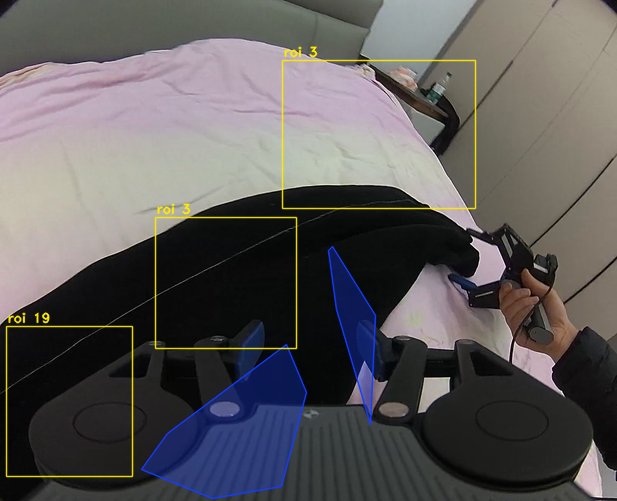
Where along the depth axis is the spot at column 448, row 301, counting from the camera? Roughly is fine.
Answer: Roughly 40 cm
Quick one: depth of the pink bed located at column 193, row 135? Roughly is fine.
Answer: Roughly 40 cm
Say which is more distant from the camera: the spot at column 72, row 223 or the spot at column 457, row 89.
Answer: The spot at column 457, row 89
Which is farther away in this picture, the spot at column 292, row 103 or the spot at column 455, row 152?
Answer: The spot at column 455, row 152
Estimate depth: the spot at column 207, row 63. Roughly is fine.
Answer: Roughly 47 cm
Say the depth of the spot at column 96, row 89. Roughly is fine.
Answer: Roughly 35 cm
